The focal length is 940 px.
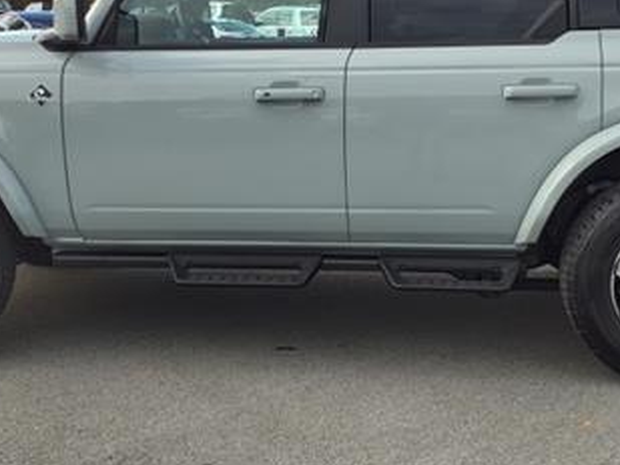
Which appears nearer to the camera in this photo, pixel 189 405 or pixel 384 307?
pixel 189 405

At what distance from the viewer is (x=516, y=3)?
3.73 m

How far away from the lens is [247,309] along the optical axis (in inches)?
195

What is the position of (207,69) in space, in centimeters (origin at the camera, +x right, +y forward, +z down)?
(-42, 386, -68)

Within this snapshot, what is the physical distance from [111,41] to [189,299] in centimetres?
167

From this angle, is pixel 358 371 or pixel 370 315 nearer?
pixel 358 371

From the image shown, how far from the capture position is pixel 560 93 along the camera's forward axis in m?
3.64

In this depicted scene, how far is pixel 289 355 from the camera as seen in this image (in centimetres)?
428

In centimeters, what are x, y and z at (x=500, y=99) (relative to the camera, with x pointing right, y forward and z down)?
(75, 367, -53)

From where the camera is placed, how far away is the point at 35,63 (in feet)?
13.1

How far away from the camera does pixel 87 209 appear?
4064 mm

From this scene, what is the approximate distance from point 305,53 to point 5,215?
1.55 meters

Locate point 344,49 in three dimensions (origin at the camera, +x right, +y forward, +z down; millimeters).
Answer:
(140, 3802, -753)

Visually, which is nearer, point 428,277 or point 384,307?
point 428,277

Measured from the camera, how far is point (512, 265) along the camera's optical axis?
12.7ft

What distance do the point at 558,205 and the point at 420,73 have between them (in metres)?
0.82

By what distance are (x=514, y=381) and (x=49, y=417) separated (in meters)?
1.86

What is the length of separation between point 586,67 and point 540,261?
87 centimetres

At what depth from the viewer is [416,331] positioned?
4.59m

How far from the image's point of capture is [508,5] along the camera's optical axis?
12.3ft

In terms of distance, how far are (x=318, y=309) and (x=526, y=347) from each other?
44.3 inches
